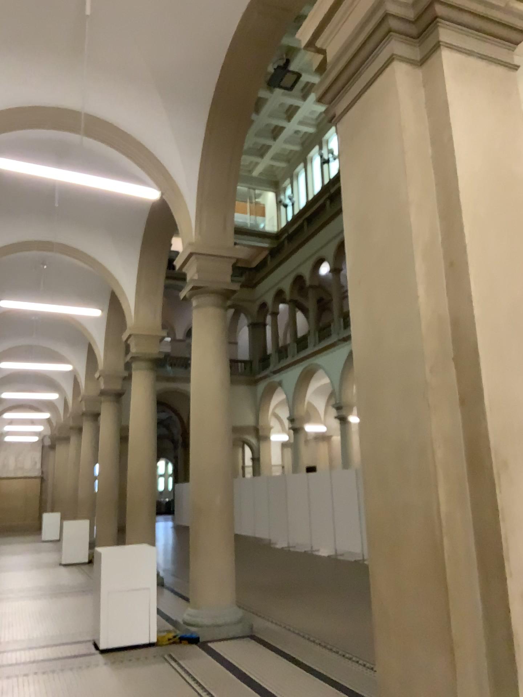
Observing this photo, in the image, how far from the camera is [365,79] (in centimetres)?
354

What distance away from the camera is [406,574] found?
2.90 metres

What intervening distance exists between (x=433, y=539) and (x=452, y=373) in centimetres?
79

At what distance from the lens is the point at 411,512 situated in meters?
2.91

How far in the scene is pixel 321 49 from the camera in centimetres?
395

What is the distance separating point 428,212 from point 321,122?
1284mm

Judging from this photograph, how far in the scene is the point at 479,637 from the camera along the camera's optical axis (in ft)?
8.42

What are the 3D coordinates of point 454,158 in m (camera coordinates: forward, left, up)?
(3.09, -1.01, 0.99)

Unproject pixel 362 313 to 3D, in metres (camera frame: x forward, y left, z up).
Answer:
(3.38, -0.58, 0.19)

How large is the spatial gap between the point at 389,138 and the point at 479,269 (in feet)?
3.02

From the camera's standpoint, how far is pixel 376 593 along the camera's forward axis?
9.96 feet

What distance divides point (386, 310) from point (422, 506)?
1034 mm

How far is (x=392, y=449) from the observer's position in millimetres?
3070

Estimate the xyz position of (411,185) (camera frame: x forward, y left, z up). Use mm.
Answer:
(3137, -796, 864)

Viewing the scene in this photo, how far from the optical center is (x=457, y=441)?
276cm

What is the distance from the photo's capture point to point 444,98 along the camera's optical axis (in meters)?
3.16
